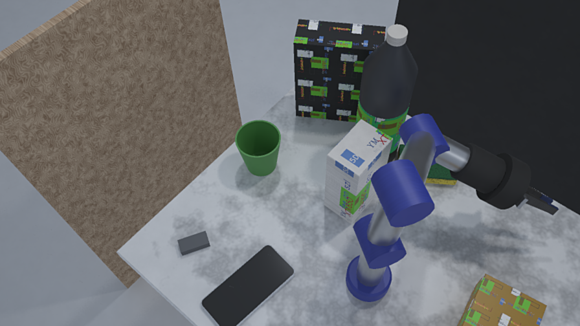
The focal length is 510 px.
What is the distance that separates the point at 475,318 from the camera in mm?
768

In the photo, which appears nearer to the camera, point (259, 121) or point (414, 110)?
point (259, 121)

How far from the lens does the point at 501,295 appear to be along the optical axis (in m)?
0.786

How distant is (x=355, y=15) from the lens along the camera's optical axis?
238.5 centimetres

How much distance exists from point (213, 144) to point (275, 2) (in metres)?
1.111

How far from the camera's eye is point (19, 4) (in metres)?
2.502

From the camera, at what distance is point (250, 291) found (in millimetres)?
857

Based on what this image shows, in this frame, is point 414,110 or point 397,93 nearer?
point 397,93

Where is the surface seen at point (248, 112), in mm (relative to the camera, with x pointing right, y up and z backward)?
(-170, 207, -2092)

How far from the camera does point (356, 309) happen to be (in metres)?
0.843

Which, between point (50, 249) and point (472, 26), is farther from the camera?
point (50, 249)

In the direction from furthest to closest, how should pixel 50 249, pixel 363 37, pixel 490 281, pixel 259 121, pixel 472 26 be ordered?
1. pixel 50 249
2. pixel 472 26
3. pixel 259 121
4. pixel 363 37
5. pixel 490 281

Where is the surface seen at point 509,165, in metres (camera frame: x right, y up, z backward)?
(0.340, -0.004, -0.785)

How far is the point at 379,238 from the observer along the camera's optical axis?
2.222 feet

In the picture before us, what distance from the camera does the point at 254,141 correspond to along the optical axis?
99.0 cm

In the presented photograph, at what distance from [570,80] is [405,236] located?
596mm

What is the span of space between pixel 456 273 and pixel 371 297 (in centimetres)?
16.4

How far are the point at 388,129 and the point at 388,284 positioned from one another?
0.266 m

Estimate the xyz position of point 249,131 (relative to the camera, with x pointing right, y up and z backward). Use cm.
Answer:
(-7.7, 6.0, -96.5)

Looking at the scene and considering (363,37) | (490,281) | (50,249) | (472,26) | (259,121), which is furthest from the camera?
(50,249)

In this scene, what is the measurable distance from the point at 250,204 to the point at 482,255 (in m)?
0.426

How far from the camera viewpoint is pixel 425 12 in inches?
51.48

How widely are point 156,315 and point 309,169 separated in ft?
3.099
